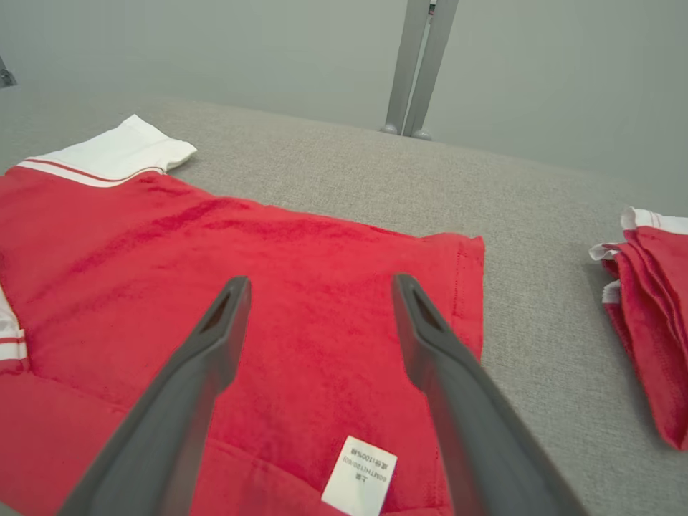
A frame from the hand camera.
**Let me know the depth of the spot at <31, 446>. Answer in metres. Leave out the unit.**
0.16

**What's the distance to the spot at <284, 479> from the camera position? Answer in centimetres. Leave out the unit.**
17

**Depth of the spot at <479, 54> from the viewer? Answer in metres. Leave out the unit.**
0.62

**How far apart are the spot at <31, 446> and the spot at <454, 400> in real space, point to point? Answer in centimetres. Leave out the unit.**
22

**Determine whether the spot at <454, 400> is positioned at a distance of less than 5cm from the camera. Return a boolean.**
False

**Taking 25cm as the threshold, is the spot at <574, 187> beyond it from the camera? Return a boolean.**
True

